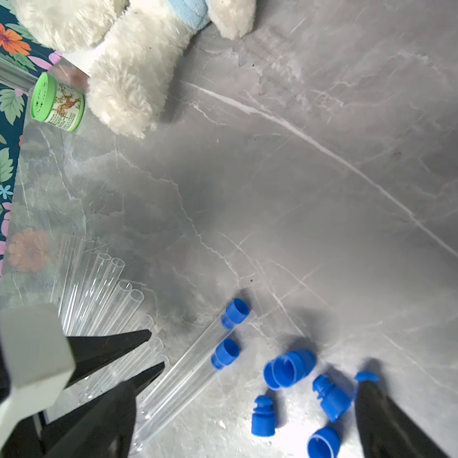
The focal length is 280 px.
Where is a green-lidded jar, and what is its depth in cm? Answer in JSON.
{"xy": [57, 99], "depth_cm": 41.3}
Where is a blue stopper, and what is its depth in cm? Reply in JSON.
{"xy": [335, 402], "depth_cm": 15.2}
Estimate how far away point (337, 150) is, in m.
0.184
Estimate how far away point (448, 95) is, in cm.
15.0
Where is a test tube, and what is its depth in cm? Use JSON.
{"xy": [193, 359], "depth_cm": 23.4}
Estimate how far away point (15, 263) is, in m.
0.557
